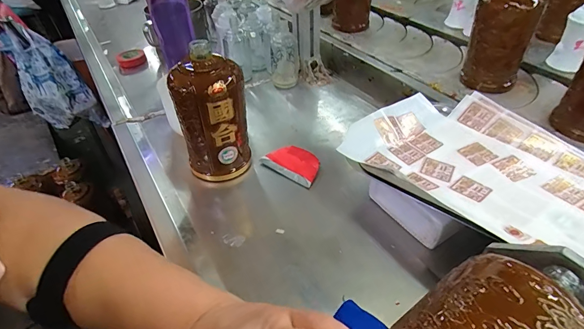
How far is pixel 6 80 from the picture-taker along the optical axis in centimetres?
110.9

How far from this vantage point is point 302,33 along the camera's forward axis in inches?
26.23

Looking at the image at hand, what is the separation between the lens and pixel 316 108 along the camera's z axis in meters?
0.64

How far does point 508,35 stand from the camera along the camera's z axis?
53.6 cm

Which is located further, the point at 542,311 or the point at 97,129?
the point at 97,129

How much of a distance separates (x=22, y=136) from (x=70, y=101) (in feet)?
2.28

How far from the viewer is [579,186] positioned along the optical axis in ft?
1.26

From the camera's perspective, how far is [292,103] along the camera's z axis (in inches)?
26.19

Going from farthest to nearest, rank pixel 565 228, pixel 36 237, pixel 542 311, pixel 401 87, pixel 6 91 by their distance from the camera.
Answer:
pixel 6 91
pixel 401 87
pixel 565 228
pixel 36 237
pixel 542 311

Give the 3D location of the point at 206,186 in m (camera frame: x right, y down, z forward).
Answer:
(-0.125, 0.032, 0.497)

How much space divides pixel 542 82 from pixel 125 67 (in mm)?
841

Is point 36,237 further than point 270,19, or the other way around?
point 270,19

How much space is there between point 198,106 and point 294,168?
0.527 feet

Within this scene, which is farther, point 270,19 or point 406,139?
point 270,19

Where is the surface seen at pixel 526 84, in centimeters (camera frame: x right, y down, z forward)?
(40.9, -14.1, 59.7)

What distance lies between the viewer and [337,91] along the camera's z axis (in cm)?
68.0

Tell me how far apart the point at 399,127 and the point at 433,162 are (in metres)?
0.07

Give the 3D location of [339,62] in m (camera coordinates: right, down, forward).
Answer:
(0.104, -0.221, 0.742)

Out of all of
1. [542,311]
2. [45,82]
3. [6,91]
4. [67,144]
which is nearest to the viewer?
[542,311]

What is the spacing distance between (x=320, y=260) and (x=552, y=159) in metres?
0.31

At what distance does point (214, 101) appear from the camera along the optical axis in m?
0.41

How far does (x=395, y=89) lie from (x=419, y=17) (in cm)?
34.1

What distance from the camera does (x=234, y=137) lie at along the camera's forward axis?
45.8 centimetres
